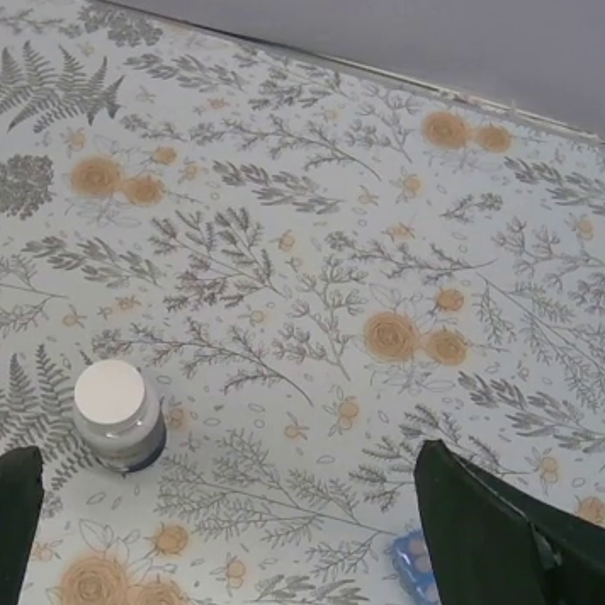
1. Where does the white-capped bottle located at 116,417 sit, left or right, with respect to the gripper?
left
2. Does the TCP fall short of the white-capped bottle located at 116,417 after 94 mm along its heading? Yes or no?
yes
